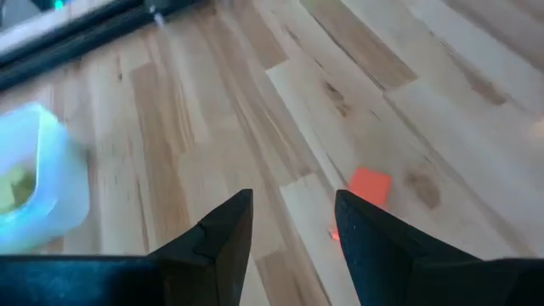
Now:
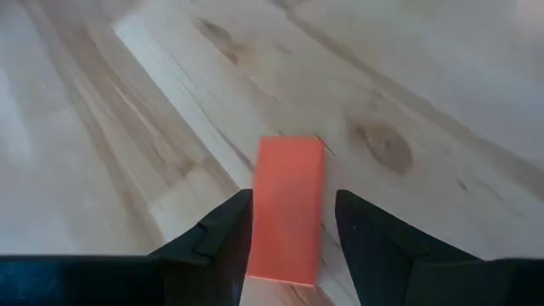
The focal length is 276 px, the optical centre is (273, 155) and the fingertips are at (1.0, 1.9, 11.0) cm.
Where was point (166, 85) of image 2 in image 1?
[297, 118]
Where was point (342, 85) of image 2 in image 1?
[408, 148]
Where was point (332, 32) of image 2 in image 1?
[409, 114]
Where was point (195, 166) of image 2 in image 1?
[311, 172]
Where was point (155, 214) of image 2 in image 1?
[283, 193]
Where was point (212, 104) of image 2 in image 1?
[326, 138]
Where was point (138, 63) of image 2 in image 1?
[281, 99]
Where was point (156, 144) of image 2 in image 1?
[288, 153]
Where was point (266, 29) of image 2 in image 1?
[367, 100]
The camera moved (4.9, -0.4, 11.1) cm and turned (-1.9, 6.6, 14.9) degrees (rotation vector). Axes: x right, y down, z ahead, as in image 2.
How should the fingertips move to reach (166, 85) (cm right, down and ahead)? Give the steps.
Same point in image 1: (297, 118)
Lens distortion: small
With the camera's turn undone = (297, 118) rotated by (1.9, -6.6, -14.9) degrees = (254, 108)
Shift in x = 254 - 166 = 88 px
Pixels from centre = 254 - 273 = -19 px
Depth = (focal length × move right - pixels from centre × move ahead) / shift = (276 × 4.9 - (-19) × 11.1) / 88 = (1352.4 - (-210.9)) / 88 = 1563.3 / 88 = 17.8 cm
Right of the camera = (x - centre x) × depth / focal length = (166 - 273) × 17.8 / 276 = -6.9 cm
Down from the camera = (y - centre y) × depth / focal length = (85 - 155) × 17.8 / 276 = -4.5 cm
Offset = (right, down, depth) - fingertips = (-6.9, -4.5, 17.8) - (1.0, 1.9, 11.0) = (-7.9, -6.4, 6.8) cm
Is that point where the fingertips would close? no
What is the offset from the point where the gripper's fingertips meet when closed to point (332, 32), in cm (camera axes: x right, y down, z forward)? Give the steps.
Same point in image 1: (409, 114)
Lens distortion: small
With the camera's turn undone = (409, 114) rotated by (1.9, -6.6, -14.9) degrees = (357, 78)
Shift in y = 78 - 32 = 46 px
Pixels from centre = 78 - 155 = -77 px
Depth = (focal length × move down - pixels from centre × move ahead) / shift = (276 × (-0.4) - (-77) × 11.1) / 46 = (-110.4 - (-854.7)) / 46 = 744.3 / 46 = 16.2 cm
Right of the camera = (x - centre x) × depth / focal length = (332 - 273) × 16.2 / 276 = 3.5 cm
Down from the camera = (y - centre y) × depth / focal length = (32 - 155) × 16.2 / 276 = -7.2 cm
Offset = (right, down, depth) - fingertips = (3.5, -7.2, 16.2) - (1.0, 1.9, 11.0) = (2.5, -9.1, 5.2) cm
Is that point where the fingertips would close? no
